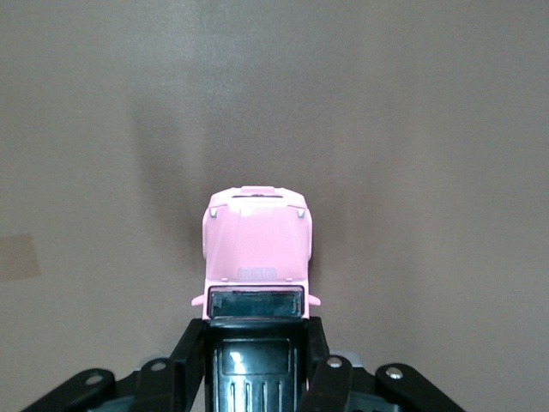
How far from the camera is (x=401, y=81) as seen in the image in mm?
166

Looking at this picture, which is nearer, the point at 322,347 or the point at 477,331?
the point at 322,347

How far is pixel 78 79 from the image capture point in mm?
159

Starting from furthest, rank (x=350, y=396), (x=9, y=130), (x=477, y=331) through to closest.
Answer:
(x=477, y=331) → (x=9, y=130) → (x=350, y=396)

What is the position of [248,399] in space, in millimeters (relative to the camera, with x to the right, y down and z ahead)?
(-12, 77, 134)

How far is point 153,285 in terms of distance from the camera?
0.571 ft

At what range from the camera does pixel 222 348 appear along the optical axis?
13.7cm

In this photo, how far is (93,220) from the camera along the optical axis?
0.551 ft

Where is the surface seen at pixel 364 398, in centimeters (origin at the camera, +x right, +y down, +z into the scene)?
(2.8, 6.0, 10.4)

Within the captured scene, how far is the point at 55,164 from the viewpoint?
16.3 cm

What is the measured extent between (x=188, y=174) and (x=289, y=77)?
0.070 meters

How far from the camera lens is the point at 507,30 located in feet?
0.544

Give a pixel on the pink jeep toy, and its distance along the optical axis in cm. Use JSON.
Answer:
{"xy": [256, 249], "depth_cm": 14.6}

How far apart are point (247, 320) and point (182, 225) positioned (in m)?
0.062

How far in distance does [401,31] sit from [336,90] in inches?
1.70

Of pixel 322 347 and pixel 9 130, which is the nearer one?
pixel 322 347

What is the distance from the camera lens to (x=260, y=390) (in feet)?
0.443

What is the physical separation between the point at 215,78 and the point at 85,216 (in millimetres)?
96
